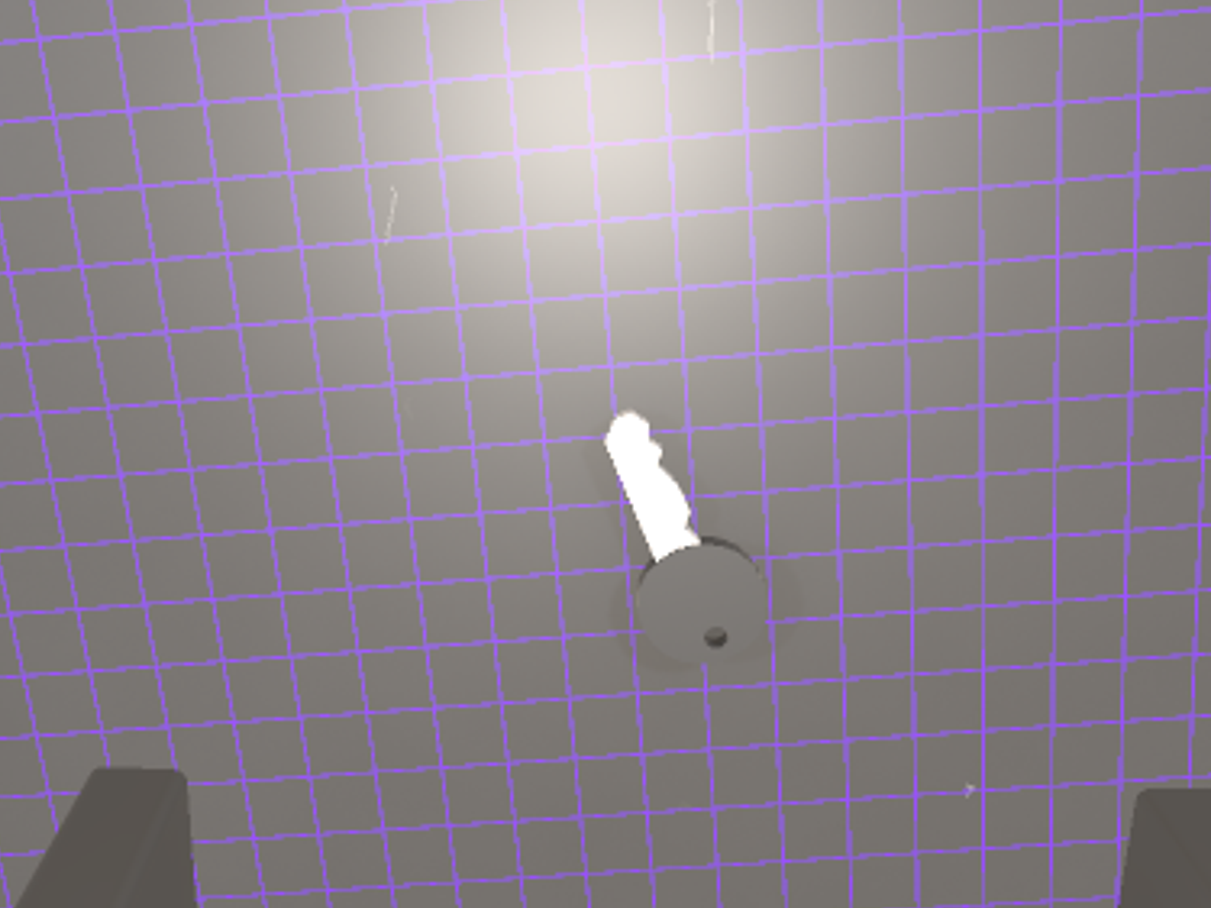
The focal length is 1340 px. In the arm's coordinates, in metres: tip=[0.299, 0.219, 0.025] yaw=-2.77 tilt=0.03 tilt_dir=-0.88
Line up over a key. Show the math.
Key: at (683, 560)
Where the gripper would land: (617, 487)
Offset right in the picture ≈ 0.011 m
Offset up in the picture ≈ -0.011 m
Picture right, in the arm's axes = (cos(yaw), sin(yaw)) = (cos(-2.77), sin(-2.77)) = (-0.932, -0.363)
Picture up, in the arm's axes = (-sin(yaw), cos(yaw)) = (0.363, -0.932)
Move = offset right × picture right + offset up × picture up = 0.011 × (-0.932, -0.363) + (-0.011) × (0.363, -0.932) = (-0.014, 0.006) m
Goal = tip + move = (0.299, 0.219) + (-0.014, 0.006) = (0.285, 0.225) m
Length of the move = √((-0.014)² + 0.006²) = 0.015 m
Lined up before the move (within 0.02 m)? 0.015 < 0.02, so yes
